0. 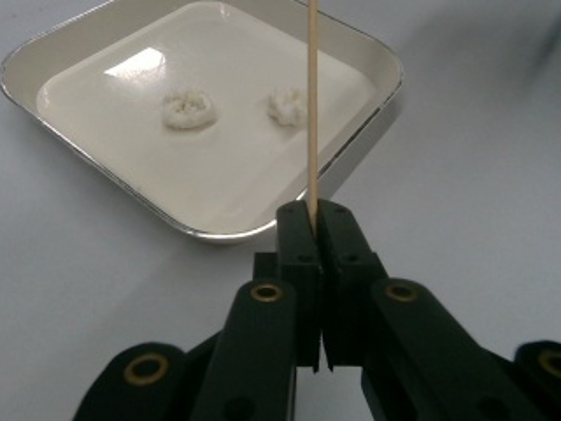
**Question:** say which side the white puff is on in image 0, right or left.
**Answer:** left

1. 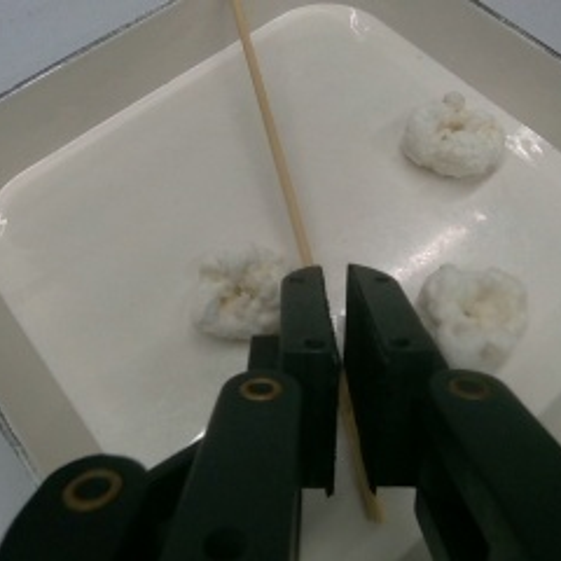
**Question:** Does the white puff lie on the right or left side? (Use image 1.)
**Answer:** right

